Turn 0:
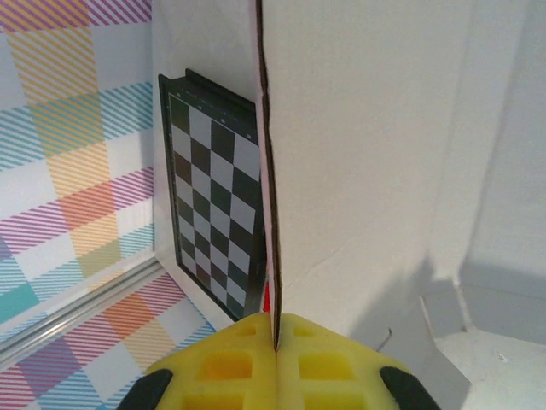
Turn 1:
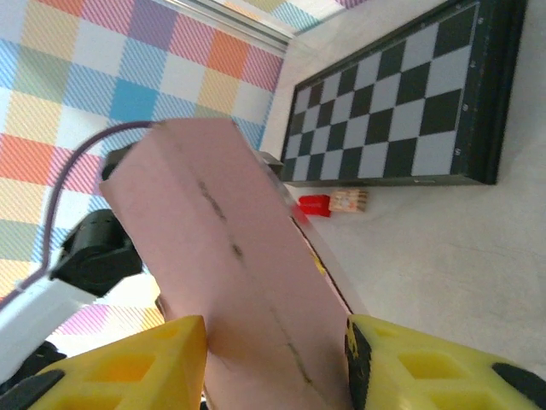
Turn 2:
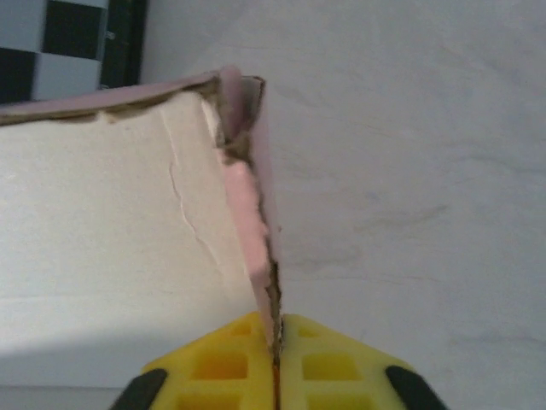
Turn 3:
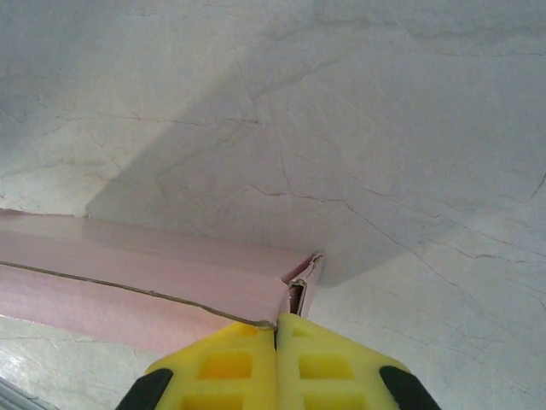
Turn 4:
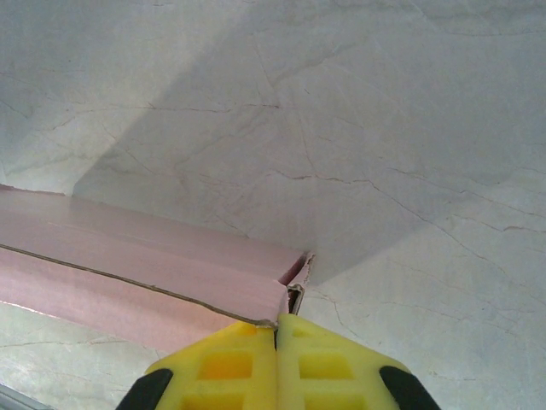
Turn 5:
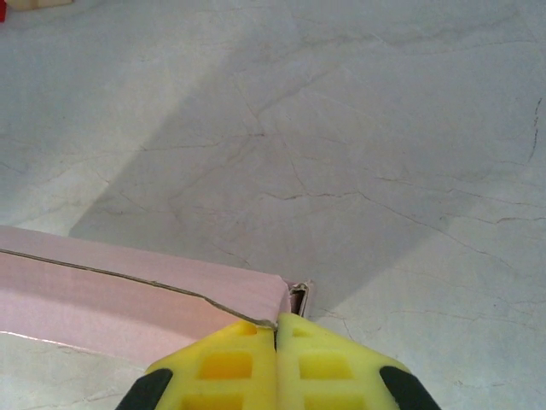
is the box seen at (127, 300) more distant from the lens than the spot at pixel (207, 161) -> no
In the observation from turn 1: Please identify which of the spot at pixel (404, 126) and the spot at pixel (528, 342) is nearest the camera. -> the spot at pixel (528, 342)
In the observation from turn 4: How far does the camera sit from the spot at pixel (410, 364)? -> around 0.222 m
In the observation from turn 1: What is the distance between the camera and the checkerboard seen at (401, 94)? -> around 0.362 m
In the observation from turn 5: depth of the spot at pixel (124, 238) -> around 0.259 m
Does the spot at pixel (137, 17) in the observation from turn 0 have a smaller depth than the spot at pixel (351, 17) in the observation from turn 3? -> no
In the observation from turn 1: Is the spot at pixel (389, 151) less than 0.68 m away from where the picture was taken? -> yes
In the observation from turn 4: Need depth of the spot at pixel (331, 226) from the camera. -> around 0.233 m
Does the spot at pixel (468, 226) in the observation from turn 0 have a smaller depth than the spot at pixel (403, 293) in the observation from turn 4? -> no
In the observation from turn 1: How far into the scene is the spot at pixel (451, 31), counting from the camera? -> around 0.319 m
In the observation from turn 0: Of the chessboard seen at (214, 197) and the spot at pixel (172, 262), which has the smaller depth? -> the chessboard seen at (214, 197)
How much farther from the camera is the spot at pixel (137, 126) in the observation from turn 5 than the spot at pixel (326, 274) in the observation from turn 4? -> 0.042 m
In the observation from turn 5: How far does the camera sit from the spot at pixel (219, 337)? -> around 0.077 m
